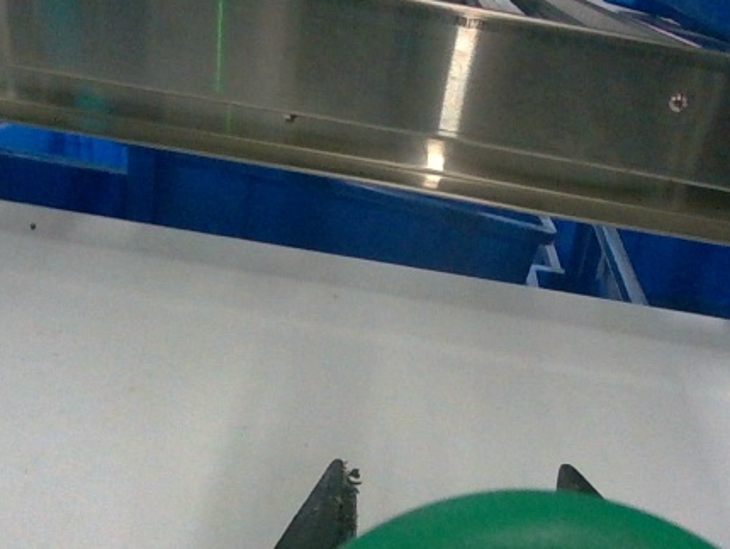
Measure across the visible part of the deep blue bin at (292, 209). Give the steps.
Actual size: about 44.4 cm
Endpoints: (130, 182), (535, 250)
Size in pixels = sqrt((535 - 130)^2 + (250 - 182)^2) = 411 px
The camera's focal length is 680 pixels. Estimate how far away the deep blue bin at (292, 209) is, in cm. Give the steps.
Distance from the camera = focal length * actual size / size in pixels = 680 * 44.4 / 411 = 73.5 cm
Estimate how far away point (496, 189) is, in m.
0.396
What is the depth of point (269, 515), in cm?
30.8
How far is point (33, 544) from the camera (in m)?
0.284
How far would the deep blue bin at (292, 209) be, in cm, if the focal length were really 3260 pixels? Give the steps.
Distance from the camera = focal length * actual size / size in pixels = 3260 * 44.4 / 411 = 352.2 cm
